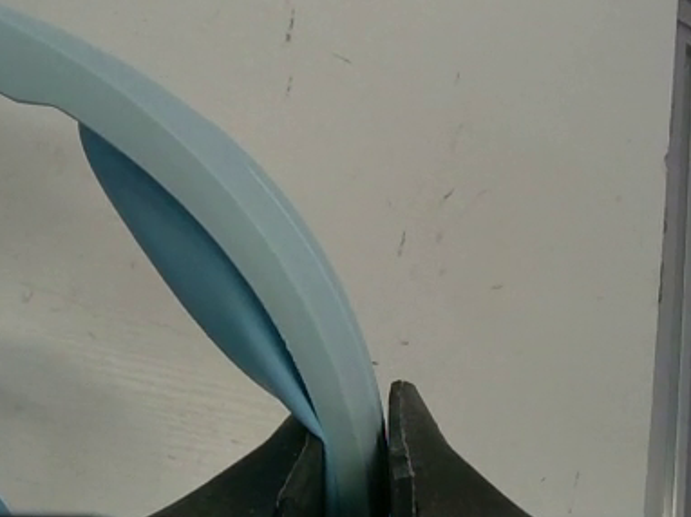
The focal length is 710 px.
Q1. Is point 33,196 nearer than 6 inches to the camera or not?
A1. No

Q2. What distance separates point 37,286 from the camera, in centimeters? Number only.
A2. 31.9

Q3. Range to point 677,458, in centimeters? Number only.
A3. 43.0

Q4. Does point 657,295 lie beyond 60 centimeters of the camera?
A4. No

